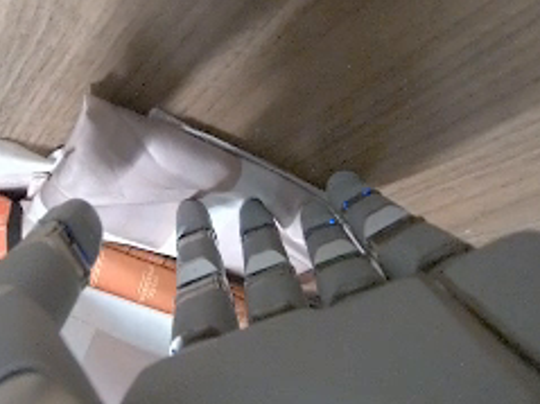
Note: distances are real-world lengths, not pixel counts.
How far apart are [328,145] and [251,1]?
0.201ft

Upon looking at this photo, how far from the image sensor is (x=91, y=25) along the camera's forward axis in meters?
0.158

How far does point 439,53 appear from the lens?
0.480 feet

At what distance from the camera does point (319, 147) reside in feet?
0.614

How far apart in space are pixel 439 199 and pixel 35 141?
173mm

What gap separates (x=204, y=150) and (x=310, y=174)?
45mm

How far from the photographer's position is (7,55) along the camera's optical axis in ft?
0.575

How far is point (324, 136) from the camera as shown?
18.2 cm

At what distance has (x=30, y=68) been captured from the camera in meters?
0.179

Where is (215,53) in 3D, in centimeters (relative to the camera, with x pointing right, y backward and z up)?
(-1.8, -15.9, 4.4)

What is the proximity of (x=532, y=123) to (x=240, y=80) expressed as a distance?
0.290ft

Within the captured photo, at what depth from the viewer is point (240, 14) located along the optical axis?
14.6cm

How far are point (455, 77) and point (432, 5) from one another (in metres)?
0.025

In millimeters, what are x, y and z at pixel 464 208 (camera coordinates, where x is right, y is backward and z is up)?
(71, -203, -2)

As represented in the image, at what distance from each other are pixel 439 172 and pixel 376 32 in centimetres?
6.3

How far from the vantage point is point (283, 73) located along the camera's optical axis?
16.1 cm

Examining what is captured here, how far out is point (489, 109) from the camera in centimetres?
16.1

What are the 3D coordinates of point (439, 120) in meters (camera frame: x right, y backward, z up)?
(0.052, -0.168, 0.024)
